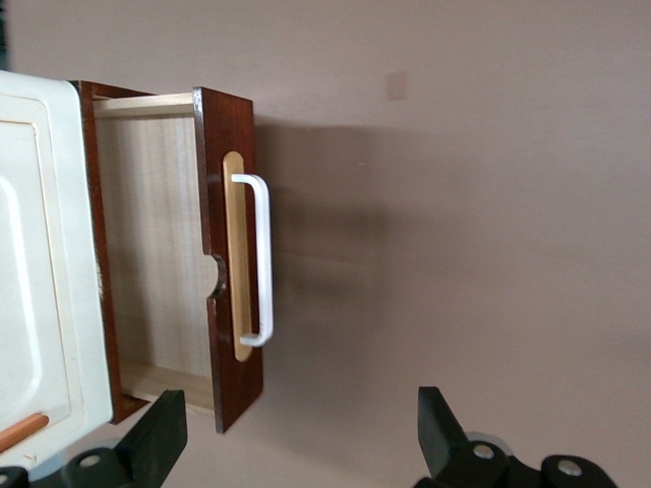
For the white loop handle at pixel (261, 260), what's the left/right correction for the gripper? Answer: left by 49 millimeters
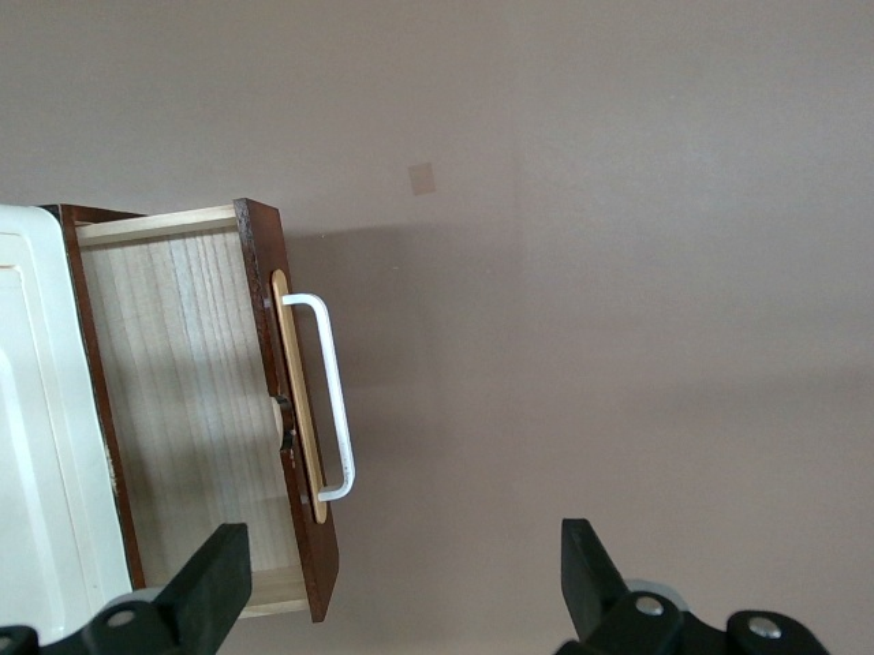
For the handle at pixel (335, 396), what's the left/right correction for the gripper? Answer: left by 70 millimeters
